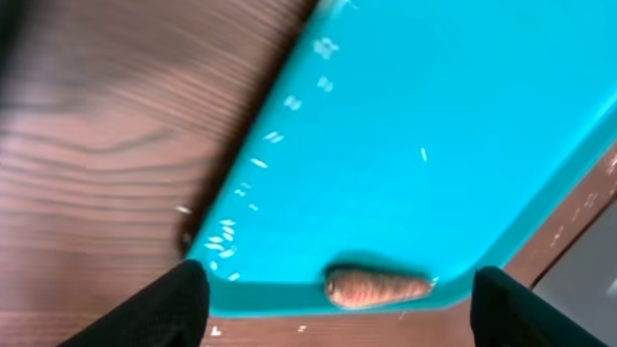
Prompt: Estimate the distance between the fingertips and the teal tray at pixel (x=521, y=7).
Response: approx. 7.6 in

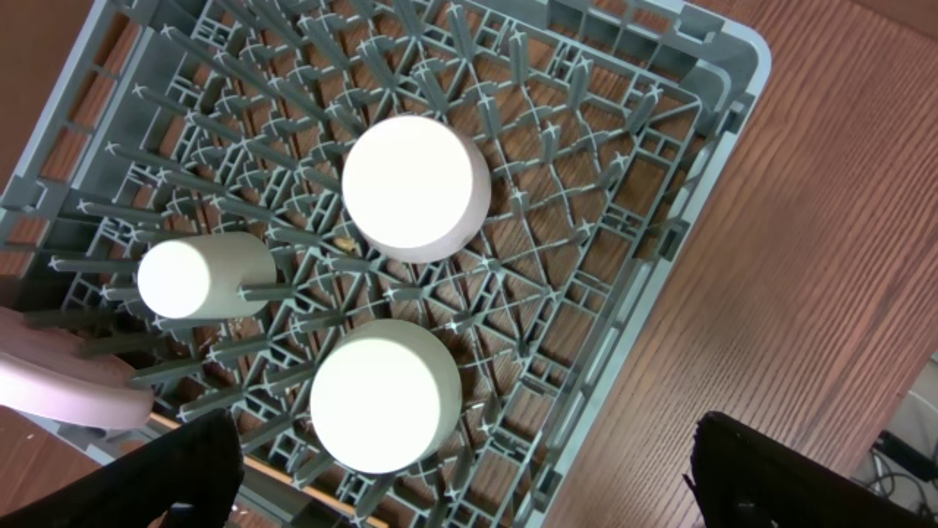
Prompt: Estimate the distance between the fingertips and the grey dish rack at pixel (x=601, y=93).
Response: approx. 15.4 in

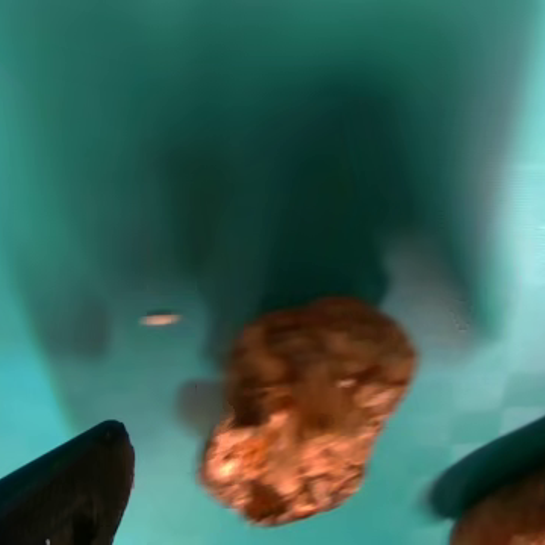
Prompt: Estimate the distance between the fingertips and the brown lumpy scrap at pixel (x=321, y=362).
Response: approx. 0.7 in

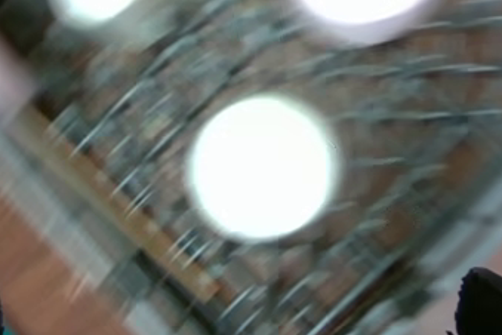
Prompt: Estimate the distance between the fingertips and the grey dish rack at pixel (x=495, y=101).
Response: approx. 14.6 in

